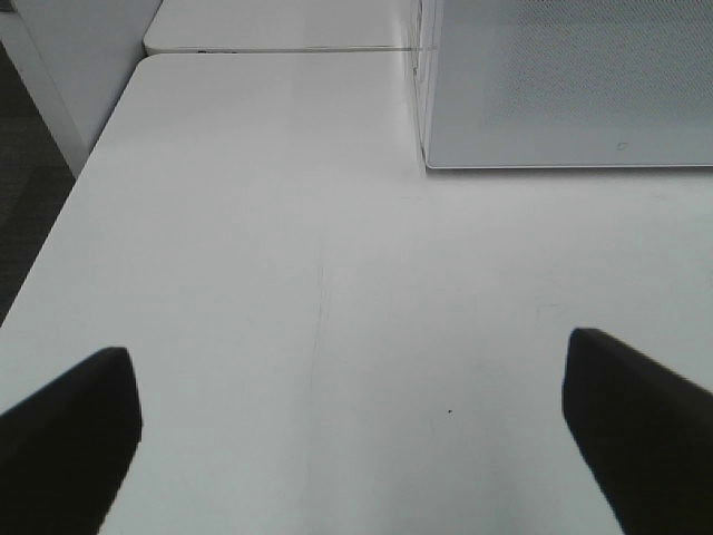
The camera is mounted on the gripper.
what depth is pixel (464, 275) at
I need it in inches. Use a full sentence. Pixel (464, 275) is at a depth of 18.4 inches.
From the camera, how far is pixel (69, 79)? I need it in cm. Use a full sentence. From the lens, pixel (69, 79) is about 55.7 centimetres away.
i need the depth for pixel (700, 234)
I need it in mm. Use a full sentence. In this image, the depth of pixel (700, 234) is roughly 488 millimetres.
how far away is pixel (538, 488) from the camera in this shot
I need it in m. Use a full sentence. Along the camera's viewing axis, pixel (538, 488) is 0.352 metres out.
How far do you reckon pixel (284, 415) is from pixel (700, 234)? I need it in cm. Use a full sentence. A string stretched from pixel (284, 415) to pixel (700, 234) would measure 38.9 centimetres.
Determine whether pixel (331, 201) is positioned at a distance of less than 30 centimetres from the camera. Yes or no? no
